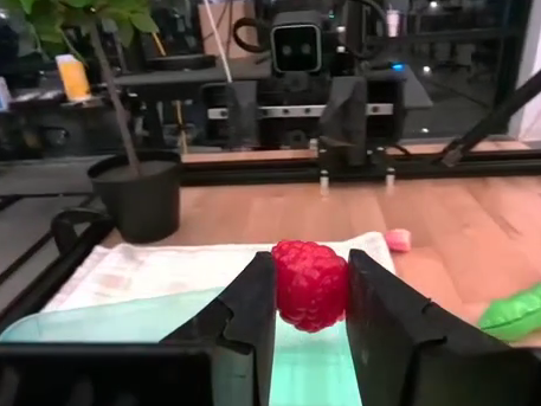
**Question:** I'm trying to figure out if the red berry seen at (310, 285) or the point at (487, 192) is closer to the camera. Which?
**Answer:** The red berry seen at (310, 285) and the point at (487, 192) differ in depth, and the closer of them is the red berry seen at (310, 285).

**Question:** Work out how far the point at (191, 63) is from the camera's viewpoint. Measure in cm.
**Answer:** Relative to the camera, the point at (191, 63) sits at a depth of 98.4cm.

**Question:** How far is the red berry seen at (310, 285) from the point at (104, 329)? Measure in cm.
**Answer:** The distance from the red berry seen at (310, 285) to the point at (104, 329) is 25.8cm.

